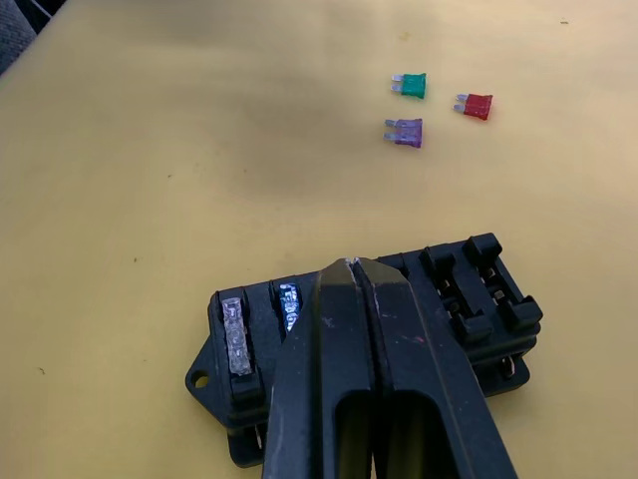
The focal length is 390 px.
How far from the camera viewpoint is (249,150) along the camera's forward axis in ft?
0.603

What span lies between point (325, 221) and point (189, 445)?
93mm

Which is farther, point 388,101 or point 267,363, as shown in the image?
point 388,101

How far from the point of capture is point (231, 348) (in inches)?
4.14

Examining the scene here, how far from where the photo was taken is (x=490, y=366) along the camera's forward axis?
12.7 centimetres

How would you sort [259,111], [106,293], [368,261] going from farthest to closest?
1. [259,111]
2. [106,293]
3. [368,261]

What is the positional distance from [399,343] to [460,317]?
5.9 centimetres

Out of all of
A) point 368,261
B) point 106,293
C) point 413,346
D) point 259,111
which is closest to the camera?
point 413,346

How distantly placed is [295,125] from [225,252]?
0.080 meters

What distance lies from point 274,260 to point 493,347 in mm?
81

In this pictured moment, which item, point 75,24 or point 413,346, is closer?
point 413,346

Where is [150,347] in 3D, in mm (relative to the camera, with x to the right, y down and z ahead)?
(-56, 37, 129)

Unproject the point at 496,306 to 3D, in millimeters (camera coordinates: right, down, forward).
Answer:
(55, 22, 120)

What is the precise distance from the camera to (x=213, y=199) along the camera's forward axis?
0.166 meters

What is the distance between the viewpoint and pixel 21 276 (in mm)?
140

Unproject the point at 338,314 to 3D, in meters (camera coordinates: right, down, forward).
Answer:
(0.003, 0.013, 0.067)

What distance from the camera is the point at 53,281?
139mm

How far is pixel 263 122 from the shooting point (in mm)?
195

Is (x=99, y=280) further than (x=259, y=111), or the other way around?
(x=259, y=111)

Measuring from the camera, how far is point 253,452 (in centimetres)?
10.9

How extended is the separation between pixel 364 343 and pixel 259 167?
0.130m

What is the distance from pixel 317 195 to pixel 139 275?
78 mm

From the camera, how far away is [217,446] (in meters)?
0.114
